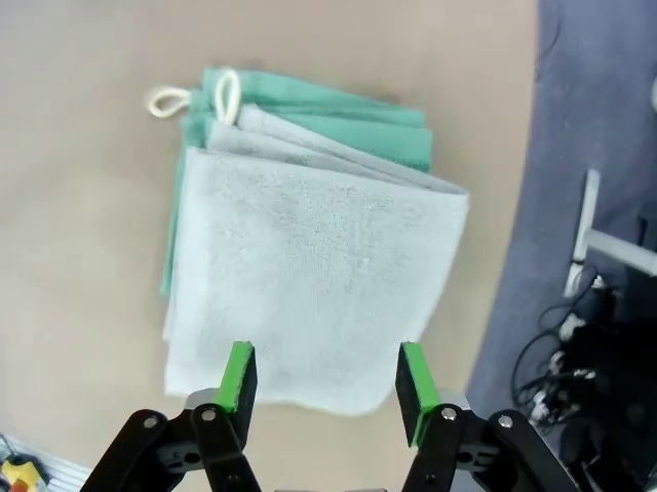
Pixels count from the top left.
what depth is the spot at x=205, y=22 at
(A) 42 cm (B) 22 cm
B
Would you say the folded mint green towel near x=339, y=117 is behind the spot at x=390, y=419, depth-wise, from the camera's view?
(A) No (B) Yes
A
Please tell me whether the spot at x=117, y=104 or the spot at x=638, y=233 is farther from the camera.
(A) the spot at x=117, y=104 (B) the spot at x=638, y=233
B
Is the folded cream-white towel near x=309, y=271 nearer to the point the photo was taken from than the spot at x=596, y=150?
(A) No (B) Yes
B
